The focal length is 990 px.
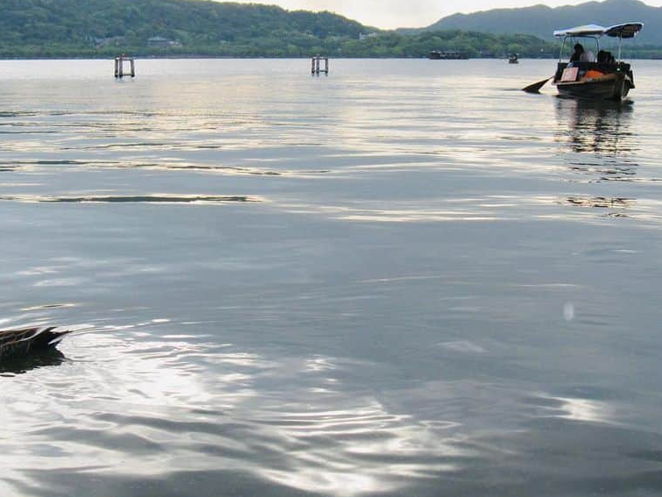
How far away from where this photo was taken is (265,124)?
164 feet

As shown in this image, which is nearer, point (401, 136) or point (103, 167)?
point (103, 167)

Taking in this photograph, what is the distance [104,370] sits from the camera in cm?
1074

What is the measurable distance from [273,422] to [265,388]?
0.97 m

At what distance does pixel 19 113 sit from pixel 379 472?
5534 cm

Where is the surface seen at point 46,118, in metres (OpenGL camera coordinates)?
(-15.60, 7.13, -53.67)

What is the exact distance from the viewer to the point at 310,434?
8936 mm

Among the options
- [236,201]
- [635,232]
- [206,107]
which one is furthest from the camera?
[206,107]

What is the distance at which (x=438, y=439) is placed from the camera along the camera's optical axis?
8.90m

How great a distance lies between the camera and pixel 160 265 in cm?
1622

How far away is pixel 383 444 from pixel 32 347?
456 centimetres

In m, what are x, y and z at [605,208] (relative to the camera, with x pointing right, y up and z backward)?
(6.22, 0.92, -22.92)

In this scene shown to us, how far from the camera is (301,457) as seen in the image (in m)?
8.43

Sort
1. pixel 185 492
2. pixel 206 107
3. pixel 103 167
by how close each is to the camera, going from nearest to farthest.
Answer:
pixel 185 492, pixel 103 167, pixel 206 107

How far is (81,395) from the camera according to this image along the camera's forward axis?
9.98 m

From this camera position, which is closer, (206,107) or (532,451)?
(532,451)

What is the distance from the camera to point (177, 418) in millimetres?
9326

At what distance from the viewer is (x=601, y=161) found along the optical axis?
108 feet

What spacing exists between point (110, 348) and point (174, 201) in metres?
12.4

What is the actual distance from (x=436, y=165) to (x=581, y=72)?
4228 centimetres

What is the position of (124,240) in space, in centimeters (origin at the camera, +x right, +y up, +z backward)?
(-386, 15, -1842)

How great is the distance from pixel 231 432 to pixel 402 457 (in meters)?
1.59

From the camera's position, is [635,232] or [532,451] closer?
[532,451]
